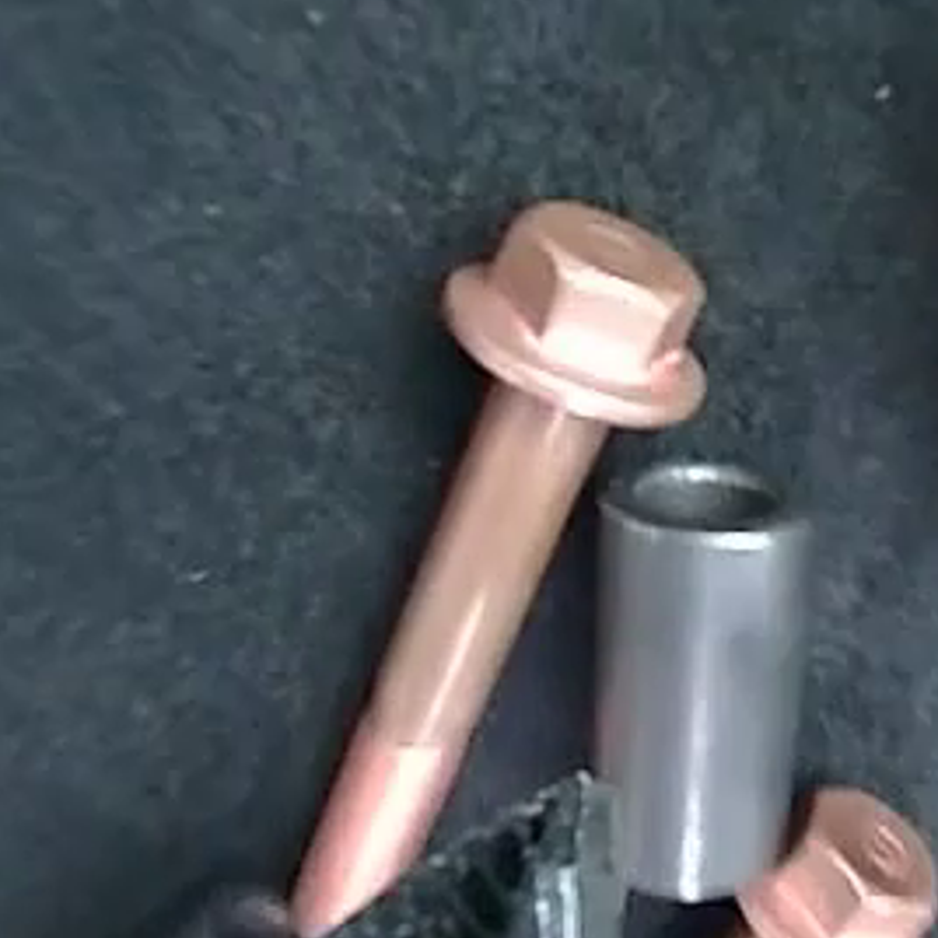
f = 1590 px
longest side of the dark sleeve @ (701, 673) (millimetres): 40
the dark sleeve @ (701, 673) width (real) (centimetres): 1.9
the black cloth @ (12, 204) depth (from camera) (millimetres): 138
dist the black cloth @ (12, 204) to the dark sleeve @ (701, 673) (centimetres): 7.2
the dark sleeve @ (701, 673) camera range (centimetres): 13.9
